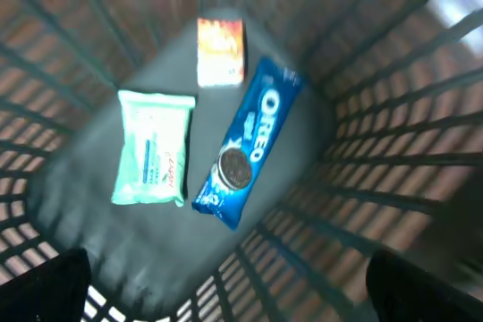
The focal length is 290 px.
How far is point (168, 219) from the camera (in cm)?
35.5
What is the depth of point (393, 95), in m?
0.267
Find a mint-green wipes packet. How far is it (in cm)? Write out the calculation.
Pixel: (154, 148)
Opposite edges: (150, 202), (156, 93)
Apparent size = √((156 - 150)² + (202 - 93)²) = 109 px
Actual size ≈ 13.0 cm
Distance from the camera = focal length × actual size / apparent size = 290 × 13.0 / 109 = 34.6 cm
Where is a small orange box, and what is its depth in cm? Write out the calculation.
Pixel: (220, 52)
Opposite edges: (221, 20), (221, 85)
Apparent size = 85 - 20 = 65 px
Actual size ≈ 7.9 cm
Distance from the camera = focal length × actual size / apparent size = 290 × 7.9 / 65 = 35.2 cm
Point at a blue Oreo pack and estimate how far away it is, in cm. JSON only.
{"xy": [247, 144], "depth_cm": 34.7}
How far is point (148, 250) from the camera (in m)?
0.352
